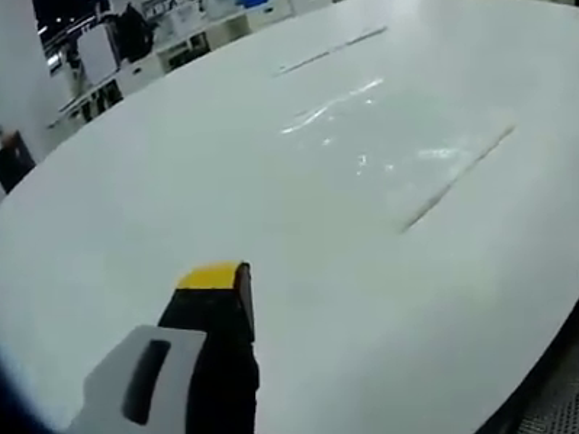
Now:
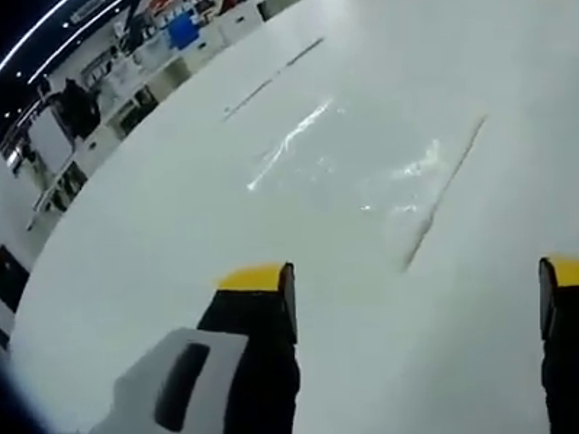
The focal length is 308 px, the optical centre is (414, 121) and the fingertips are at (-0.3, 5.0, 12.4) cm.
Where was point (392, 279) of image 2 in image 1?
[387, 241]
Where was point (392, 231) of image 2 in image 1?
[400, 201]
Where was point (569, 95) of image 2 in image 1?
out of view
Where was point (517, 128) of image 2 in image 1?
[539, 142]
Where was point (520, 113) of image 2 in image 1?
[546, 133]
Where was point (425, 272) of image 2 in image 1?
[421, 243]
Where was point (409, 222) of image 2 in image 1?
[418, 197]
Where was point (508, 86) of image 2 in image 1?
[542, 106]
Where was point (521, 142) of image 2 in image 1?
[540, 155]
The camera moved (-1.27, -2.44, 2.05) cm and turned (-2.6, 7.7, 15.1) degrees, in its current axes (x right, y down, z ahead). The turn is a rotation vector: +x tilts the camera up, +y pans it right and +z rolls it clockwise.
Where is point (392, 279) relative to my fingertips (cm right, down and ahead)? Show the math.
Same point in image 1: (387, 241)
Lens distortion: too large to triangulate
Estimated depth ≈ 19.7 cm
Right of the camera ≈ -1.6 cm
Down from the camera ≈ 11.2 cm
Offset = (right, down, depth) − fingertips = (-1.6, 11.2, 19.7) − (-0.3, 5.0, 12.4) = (-1.3, 6.2, 7.3) cm
Is that point where the fingertips would close? no
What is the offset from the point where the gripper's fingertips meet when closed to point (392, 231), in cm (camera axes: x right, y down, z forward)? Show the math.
Same point in image 1: (400, 201)
Lens distortion: too large to triangulate
Estimated depth ≈ 23.0 cm
Right of the camera ≈ -1.7 cm
Down from the camera ≈ 8.6 cm
Offset = (right, down, depth) − fingertips = (-1.7, 8.6, 23.0) − (-0.3, 5.0, 12.4) = (-1.4, 3.6, 10.6) cm
Is that point where the fingertips would close? no
